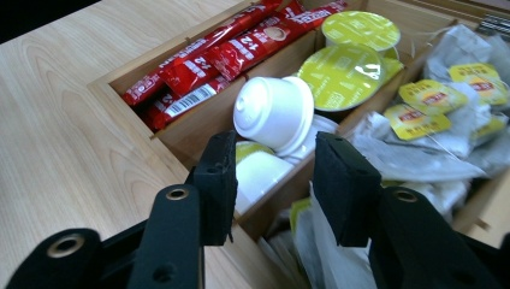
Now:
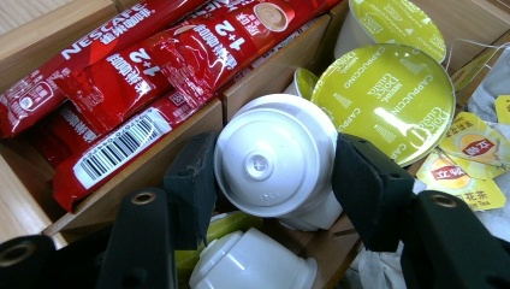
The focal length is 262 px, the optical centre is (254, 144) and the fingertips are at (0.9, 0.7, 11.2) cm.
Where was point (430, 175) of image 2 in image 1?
[398, 119]
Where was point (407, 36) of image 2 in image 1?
[363, 36]
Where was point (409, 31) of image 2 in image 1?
[368, 33]
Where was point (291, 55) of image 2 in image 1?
[293, 54]
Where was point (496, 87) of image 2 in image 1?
[450, 62]
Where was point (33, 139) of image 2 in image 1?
[145, 111]
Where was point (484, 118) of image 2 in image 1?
[441, 82]
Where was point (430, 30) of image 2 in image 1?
[389, 29]
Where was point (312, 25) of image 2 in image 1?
[303, 37]
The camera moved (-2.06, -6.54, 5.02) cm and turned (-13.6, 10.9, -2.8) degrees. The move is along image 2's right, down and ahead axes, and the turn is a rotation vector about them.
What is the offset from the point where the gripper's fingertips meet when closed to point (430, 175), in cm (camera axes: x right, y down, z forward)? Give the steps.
Same point in image 1: (398, 119)
Lens distortion: small
Without the rotation = (398, 119) rotated by (13.6, -10.9, 2.8) degrees = (346, 64)
Parallax in y = 64 - 175 = -111 px
Pixels from centre = 64 - 144 = -80 px
Depth = (focal length · move down - pixels from centre · move ahead) / parallax = (262 · (-6.54) - (-80) · 5.02) / (-111) = (-1713.48 - (-401.6)) / (-111) = -1311.88 / (-111) = 11.8 cm
Right of the camera = (x - centre x) · depth / focal length = (430 - 254) · 11.8 / 262 = 7.9 cm
Down from the camera = (y - centre y) · depth / focal length = (175 - 144) · 11.8 / 262 = 1.4 cm
Offset = (right, down, depth) - fingertips = (7.9, 1.4, 11.8) - (0.9, 0.7, 11.2) = (7.0, 0.7, 0.6) cm
Between the fingers? no
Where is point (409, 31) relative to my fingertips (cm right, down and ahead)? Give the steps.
Same point in image 1: (368, 33)
Lens distortion: small
Without the rotation = (368, 33) rotated by (13.6, -10.9, 2.8) degrees = (331, -34)
Parallax in x = 331 - 409 = -78 px
Pixels from centre = 331 - 254 = 77 px
Depth = (focal length · move right - pixels from centre · move ahead) / parallax = (262 · (-2.06) - 77 · 5.02) / (-78) = (-539.72 - 386.54) / (-78) = -926.26 / (-78) = 11.9 cm
Right of the camera = (x - centre x) · depth / focal length = (409 - 254) · 11.9 / 262 = 7.0 cm
Down from the camera = (y - centre y) · depth / focal length = (31 - 144) · 11.9 / 262 = -5.1 cm
Offset = (right, down, depth) - fingertips = (7.0, -5.1, 11.9) - (0.9, 0.7, 11.2) = (6.1, -5.8, 0.7) cm
Between the fingers? no
